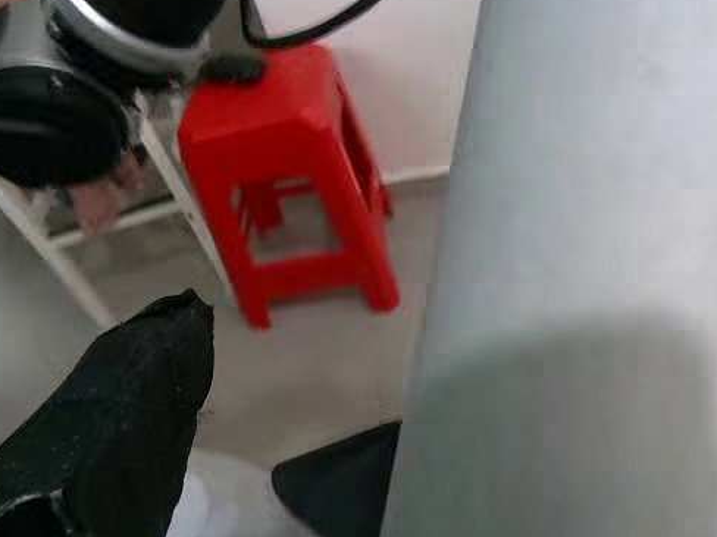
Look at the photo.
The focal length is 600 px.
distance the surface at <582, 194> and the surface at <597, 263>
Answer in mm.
approx 7 millimetres
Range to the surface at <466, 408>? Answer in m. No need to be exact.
Around 0.07 metres.
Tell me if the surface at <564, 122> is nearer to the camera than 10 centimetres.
Yes.
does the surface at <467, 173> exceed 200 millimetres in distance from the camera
No.
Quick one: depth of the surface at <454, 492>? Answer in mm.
Depth: 64 millimetres.
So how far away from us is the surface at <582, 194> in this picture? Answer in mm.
Roughly 61 millimetres from the viewpoint.
